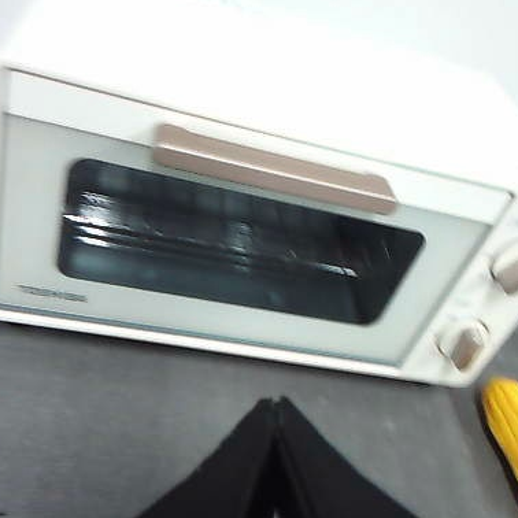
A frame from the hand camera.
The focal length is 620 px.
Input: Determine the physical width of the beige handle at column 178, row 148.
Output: 0.7 inches.
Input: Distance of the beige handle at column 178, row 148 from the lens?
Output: 12.3 inches.
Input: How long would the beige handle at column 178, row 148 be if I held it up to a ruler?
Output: 5.1 inches.
